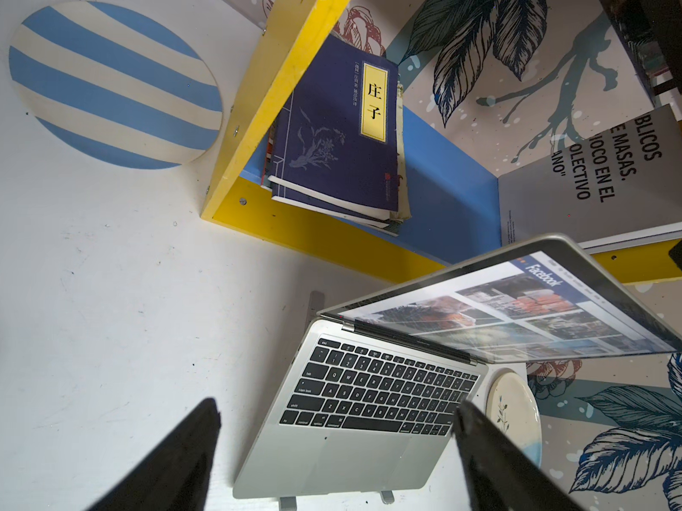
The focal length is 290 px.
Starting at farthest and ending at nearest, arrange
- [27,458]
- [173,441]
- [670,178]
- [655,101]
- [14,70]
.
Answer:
1. [655,101]
2. [670,178]
3. [14,70]
4. [27,458]
5. [173,441]

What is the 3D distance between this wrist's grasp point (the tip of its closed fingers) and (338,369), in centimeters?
22.7

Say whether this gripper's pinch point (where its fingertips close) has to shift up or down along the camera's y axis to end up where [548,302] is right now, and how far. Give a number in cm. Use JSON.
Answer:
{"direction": "up", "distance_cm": 1.9}

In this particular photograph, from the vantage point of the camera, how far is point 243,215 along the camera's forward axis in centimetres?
38.3

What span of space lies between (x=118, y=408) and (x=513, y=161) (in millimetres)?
914

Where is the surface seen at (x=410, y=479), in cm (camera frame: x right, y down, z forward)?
(10.2, 30.9, 43.0)

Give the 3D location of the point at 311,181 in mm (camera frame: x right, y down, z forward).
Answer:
(-27, -63, 260)

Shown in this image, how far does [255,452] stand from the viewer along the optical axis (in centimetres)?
30.5

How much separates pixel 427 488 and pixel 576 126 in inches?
29.80

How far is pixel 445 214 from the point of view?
41.9cm

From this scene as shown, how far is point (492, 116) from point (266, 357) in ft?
2.199

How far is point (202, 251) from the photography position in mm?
356

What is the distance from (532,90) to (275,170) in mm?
613

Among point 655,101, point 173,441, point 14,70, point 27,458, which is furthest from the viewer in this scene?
point 655,101

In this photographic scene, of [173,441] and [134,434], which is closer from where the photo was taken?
[173,441]

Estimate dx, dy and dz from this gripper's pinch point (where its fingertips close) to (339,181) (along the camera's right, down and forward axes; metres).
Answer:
(-0.001, -0.116, 0.180)

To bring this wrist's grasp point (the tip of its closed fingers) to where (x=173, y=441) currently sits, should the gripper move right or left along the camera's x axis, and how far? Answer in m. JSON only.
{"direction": "left", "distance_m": 0.042}

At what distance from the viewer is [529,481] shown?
0.065 metres

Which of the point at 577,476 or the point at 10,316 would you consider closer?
the point at 10,316

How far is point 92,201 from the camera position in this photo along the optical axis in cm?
30.4

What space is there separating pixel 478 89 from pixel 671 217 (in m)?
0.400

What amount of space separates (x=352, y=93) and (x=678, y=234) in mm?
428

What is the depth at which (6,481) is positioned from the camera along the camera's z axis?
0.236 metres

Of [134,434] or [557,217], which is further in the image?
[557,217]

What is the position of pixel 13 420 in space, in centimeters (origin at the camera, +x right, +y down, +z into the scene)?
(-27.8, 13.1, 24.4)

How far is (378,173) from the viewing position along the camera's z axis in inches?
11.69

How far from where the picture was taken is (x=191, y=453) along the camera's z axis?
0.249 feet
